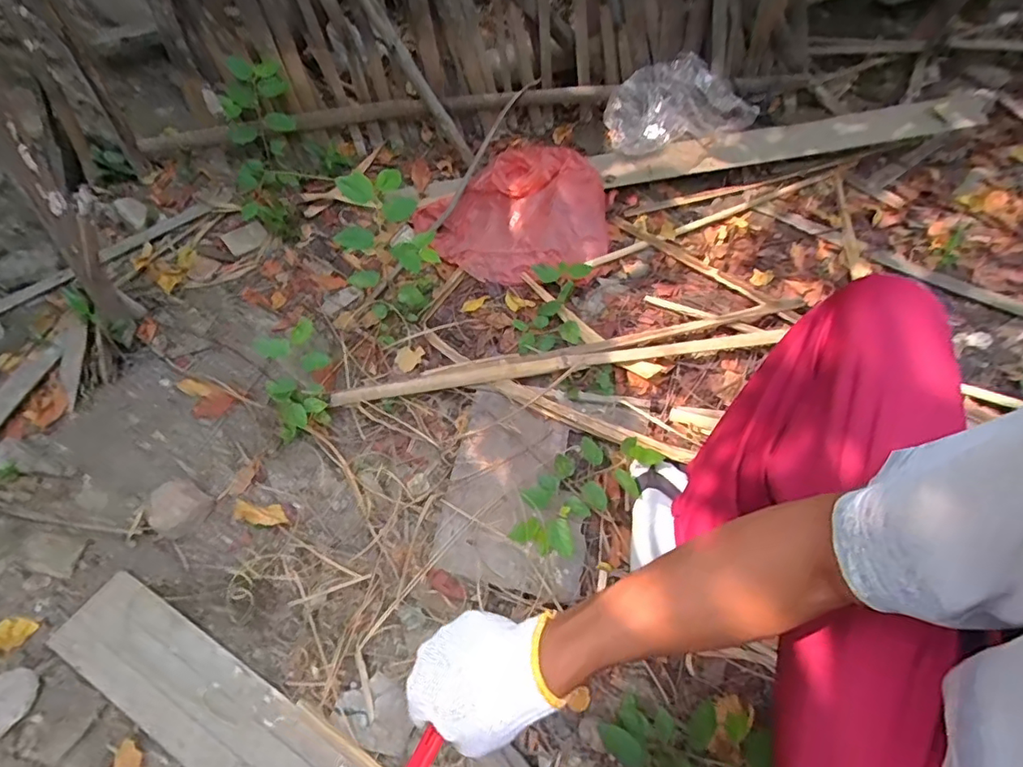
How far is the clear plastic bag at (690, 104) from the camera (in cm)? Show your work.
Opposite edges: (609, 145), (759, 107)
Actual size ≈ 33.1 cm
Size in the image = sqrt((759 - 609)^2 + (145 - 107)^2) = 155 px
Focal length ≈ 560 px
Depth = focal length * actual size / size in the image = 560 * 33.1 / 155 = 119.6 cm
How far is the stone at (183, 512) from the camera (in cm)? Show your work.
Opposite edges: (195, 484), (156, 533)
Actual size ≈ 9.0 cm
Size in the image = sqrt((195 - 156)^2 + (533 - 484)^2) = 63 px
Depth = focal length * actual size / size in the image = 560 * 9.0 / 63 = 80.0 cm
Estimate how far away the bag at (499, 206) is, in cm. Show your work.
Opposite edges: (412, 219), (607, 220)
Actual size ≈ 40.3 cm
Size in the image = sqrt((607 - 412)^2 + (220 - 219)^2) = 195 px
Depth = focal length * actual size / size in the image = 560 * 40.3 / 195 = 115.7 cm
